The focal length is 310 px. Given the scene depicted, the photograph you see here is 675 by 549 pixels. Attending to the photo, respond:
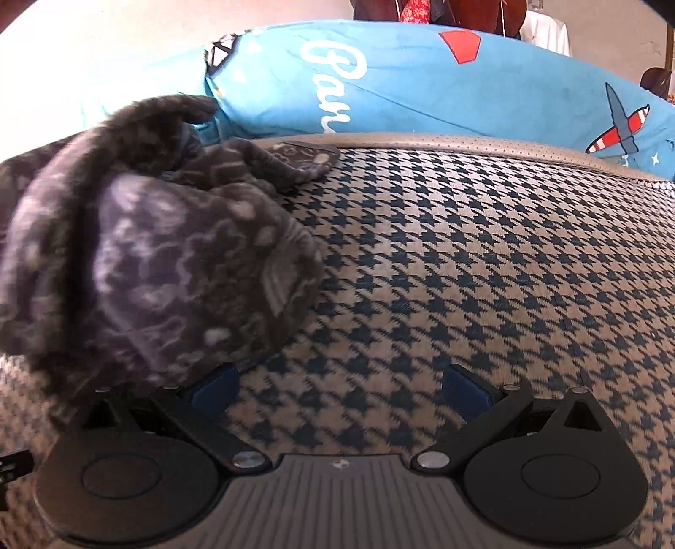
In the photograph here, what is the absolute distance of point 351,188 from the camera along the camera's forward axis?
288mm

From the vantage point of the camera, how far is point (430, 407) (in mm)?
155

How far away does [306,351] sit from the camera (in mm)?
186

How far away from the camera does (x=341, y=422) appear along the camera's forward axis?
0.504ft

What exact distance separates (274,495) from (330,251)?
0.206m

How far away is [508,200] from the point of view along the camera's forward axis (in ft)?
0.880

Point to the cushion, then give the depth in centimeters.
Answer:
(485, 262), 22.2 centimeters

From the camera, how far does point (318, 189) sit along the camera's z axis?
0.291 m

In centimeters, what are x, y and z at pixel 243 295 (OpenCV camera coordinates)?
(-4.8, 0.1, 15.2)

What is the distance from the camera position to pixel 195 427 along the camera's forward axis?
0.066m

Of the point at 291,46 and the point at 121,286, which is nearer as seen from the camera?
the point at 121,286

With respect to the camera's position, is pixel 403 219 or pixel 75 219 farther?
pixel 403 219

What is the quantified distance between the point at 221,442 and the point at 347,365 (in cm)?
11.9

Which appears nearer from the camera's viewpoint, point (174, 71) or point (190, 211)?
point (190, 211)

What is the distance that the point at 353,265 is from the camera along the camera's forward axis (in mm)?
230

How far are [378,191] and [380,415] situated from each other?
20.5 centimetres

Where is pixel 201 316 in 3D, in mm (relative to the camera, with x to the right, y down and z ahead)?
(-65, 11, 137)

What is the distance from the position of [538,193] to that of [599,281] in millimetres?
125
